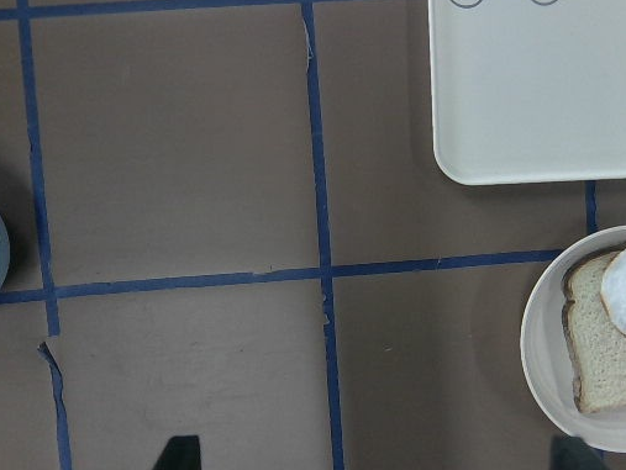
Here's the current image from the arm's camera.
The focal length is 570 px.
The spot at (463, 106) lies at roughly 0.500 m from the camera.
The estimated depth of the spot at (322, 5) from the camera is 0.497 m.
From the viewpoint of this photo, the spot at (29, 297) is 0.502 m away.
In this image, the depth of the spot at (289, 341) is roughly 0.507 m.
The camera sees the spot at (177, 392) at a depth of 0.507 m.
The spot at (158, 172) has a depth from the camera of 0.500 m.
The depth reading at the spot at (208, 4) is 0.495 m.
